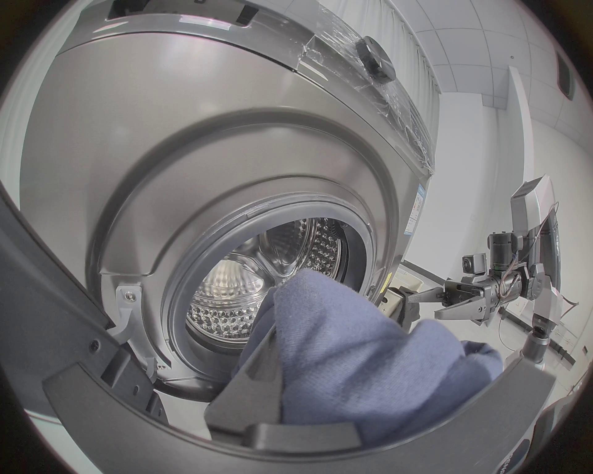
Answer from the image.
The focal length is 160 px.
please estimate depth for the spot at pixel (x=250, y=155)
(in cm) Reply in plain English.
Along the camera's viewing axis, the spot at pixel (x=250, y=155) is 11.1 centimetres out.
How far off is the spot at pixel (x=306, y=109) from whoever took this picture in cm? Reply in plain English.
The spot at pixel (x=306, y=109) appears at a camera distance of 10.8 centimetres.
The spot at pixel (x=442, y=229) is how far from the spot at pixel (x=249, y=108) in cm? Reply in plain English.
The Euclidean distance from the spot at pixel (x=249, y=108) to the spot at pixel (x=442, y=229) measures 255.7 centimetres.
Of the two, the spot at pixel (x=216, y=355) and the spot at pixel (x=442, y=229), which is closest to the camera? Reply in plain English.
Between the spot at pixel (x=216, y=355) and the spot at pixel (x=442, y=229), the one closer to the camera is the spot at pixel (x=216, y=355).
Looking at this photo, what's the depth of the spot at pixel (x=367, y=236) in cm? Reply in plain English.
The estimated depth of the spot at pixel (x=367, y=236) from the camera is 22.8 centimetres.
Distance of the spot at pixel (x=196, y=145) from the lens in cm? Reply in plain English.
In camera coordinates, the spot at pixel (x=196, y=145) has a depth of 8.7 centimetres.
